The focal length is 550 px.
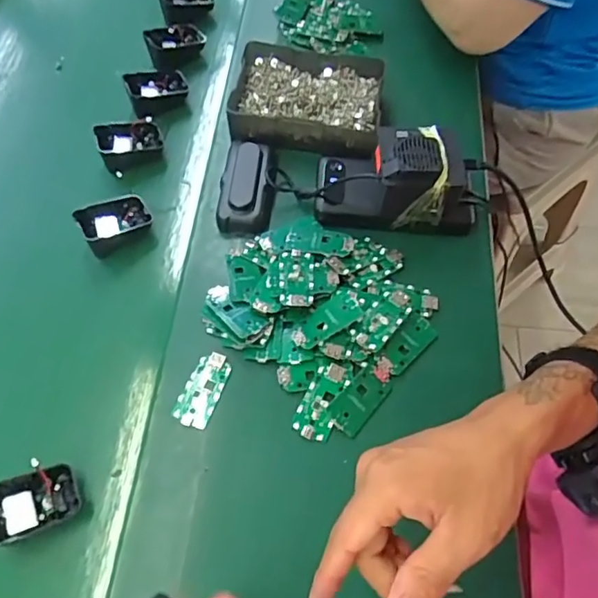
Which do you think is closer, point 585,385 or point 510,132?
point 585,385

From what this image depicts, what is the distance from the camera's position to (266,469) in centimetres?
44.8

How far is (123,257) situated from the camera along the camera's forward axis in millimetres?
556

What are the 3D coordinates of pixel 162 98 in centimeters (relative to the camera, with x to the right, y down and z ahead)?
(-15.7, -23.1, 62.4)

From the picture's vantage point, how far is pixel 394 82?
74.0cm

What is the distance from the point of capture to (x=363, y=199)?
52.4cm

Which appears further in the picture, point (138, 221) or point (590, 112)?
point (590, 112)

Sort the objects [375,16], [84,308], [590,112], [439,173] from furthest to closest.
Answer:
[590,112]
[375,16]
[84,308]
[439,173]

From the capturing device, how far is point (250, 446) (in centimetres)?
44.9

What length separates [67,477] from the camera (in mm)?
433

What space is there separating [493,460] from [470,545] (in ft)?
0.14

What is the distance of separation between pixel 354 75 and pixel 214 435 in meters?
0.42

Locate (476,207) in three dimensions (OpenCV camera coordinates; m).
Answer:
(0.177, -0.092, 0.549)

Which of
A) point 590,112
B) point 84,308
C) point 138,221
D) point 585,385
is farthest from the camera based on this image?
point 590,112

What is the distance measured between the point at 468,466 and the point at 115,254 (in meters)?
0.40

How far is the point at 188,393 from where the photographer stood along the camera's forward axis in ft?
1.54

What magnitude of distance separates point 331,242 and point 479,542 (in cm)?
30.8

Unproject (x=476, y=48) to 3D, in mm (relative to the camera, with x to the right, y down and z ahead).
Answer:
(209, -295, 644)

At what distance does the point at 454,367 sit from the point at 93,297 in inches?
15.34

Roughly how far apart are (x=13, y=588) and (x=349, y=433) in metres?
0.41

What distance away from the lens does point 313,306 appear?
1.622 ft

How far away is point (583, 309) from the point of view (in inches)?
53.21

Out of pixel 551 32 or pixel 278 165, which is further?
pixel 551 32
